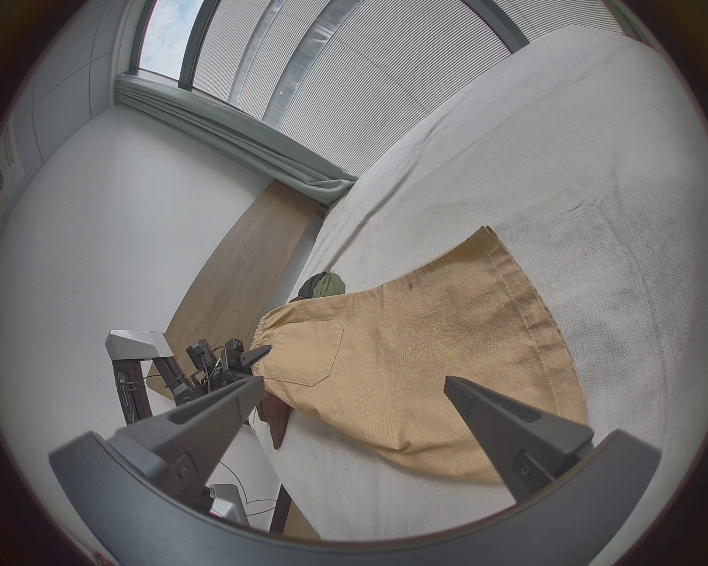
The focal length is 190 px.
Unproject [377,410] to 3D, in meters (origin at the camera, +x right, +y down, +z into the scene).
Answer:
(0.028, 0.144, 0.192)

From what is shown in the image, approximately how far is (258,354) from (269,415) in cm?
29.1

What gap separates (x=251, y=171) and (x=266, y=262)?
2.479 ft

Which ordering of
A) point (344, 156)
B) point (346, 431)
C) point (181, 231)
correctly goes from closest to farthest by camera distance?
1. point (346, 431)
2. point (181, 231)
3. point (344, 156)

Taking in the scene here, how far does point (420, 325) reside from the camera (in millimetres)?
228

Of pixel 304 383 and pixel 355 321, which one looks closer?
pixel 304 383

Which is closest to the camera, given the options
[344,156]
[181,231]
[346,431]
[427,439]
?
[427,439]

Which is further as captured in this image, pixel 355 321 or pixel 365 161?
pixel 365 161

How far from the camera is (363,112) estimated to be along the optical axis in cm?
85.9

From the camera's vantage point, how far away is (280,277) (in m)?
1.046

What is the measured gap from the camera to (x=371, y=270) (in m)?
0.426

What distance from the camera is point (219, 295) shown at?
82.9 centimetres

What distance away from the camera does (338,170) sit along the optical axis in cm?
113.6

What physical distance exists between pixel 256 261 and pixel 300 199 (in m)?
0.599

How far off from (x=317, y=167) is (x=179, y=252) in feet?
3.185

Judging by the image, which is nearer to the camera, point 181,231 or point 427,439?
point 427,439

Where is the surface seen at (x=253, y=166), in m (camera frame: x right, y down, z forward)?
(-0.677, -0.800, 1.080)

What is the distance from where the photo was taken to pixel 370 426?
178 mm

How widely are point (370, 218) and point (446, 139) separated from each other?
13.18 inches

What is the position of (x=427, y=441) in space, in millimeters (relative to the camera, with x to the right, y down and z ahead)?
(68, 145, 137)

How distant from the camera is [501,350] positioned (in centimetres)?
14.7

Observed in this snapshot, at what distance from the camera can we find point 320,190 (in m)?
1.179

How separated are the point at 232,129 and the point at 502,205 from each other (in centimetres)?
151.2
